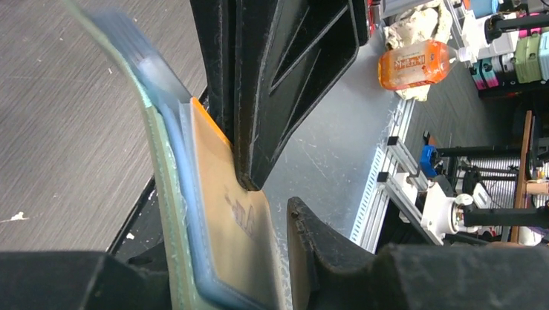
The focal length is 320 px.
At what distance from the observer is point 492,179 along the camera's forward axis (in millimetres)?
3608

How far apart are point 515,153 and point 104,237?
3.76m

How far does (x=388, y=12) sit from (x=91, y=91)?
779 mm

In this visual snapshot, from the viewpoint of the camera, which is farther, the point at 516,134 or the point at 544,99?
the point at 516,134

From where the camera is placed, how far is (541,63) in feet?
12.92

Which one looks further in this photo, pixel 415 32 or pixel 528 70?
pixel 528 70

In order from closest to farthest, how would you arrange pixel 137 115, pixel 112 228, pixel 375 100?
1. pixel 112 228
2. pixel 137 115
3. pixel 375 100

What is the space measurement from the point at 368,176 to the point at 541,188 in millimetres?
2568

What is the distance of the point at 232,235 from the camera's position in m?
0.09

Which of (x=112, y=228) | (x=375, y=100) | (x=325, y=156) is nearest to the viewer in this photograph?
(x=112, y=228)

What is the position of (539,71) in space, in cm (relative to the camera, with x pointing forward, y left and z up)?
(404.4, -326.4, 102.7)

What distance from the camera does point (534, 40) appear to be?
13.043 feet

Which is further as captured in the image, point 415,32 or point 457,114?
point 457,114

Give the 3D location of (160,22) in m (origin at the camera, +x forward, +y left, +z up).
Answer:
(0.433, 0.156, 0.180)

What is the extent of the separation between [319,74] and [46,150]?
0.33 metres

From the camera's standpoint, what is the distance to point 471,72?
15.135ft

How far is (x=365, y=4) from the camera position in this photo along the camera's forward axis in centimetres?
12.8

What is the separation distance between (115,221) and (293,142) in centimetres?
34.0

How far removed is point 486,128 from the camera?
519.5 centimetres

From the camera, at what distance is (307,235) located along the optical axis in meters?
0.09

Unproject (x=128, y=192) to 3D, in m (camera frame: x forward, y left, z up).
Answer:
(0.394, 0.183, -0.047)

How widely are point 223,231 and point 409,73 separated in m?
0.82

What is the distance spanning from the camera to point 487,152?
339.5 centimetres
